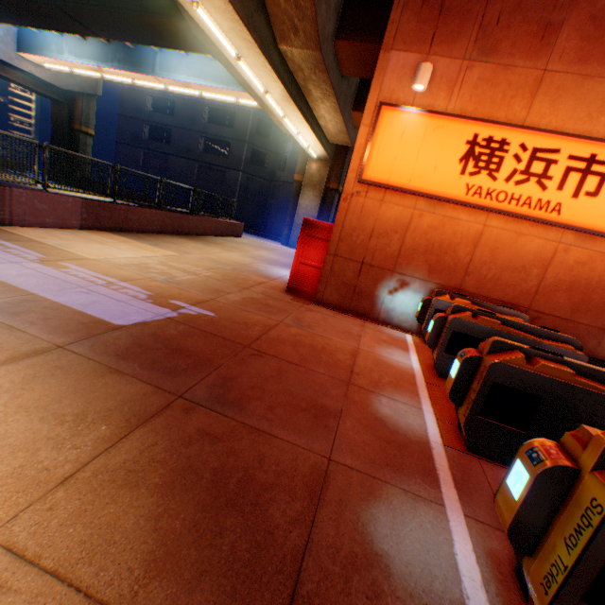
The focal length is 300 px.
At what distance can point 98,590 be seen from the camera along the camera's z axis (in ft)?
4.70

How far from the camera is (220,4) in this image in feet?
23.1

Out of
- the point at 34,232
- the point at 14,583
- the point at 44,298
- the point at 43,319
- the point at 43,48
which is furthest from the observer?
the point at 43,48

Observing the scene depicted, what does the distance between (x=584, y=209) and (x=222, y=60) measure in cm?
1232

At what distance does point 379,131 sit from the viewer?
262 inches

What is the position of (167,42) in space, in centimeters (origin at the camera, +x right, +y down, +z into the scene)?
(-567, -1097, 1274)

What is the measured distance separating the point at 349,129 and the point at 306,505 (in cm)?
1731

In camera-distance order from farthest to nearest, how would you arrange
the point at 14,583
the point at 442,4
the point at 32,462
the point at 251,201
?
the point at 251,201 > the point at 442,4 > the point at 32,462 > the point at 14,583

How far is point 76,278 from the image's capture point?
5285mm

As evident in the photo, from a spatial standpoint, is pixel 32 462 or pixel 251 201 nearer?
pixel 32 462

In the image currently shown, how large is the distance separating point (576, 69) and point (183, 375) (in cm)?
872

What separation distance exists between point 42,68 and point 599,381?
105 ft

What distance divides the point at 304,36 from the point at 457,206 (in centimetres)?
677

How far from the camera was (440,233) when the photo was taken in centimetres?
688

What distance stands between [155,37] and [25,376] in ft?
51.8

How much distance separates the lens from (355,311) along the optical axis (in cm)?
771

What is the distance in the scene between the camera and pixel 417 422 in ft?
11.7

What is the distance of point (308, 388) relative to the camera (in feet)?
12.0

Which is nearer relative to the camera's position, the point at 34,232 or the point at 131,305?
the point at 131,305

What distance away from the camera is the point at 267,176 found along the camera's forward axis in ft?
114

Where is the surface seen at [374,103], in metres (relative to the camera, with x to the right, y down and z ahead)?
(1.61, -4.44, 6.75)

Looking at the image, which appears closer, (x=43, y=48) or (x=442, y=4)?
(x=442, y=4)

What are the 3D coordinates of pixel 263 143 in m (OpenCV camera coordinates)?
(-4.31, -17.49, 33.22)
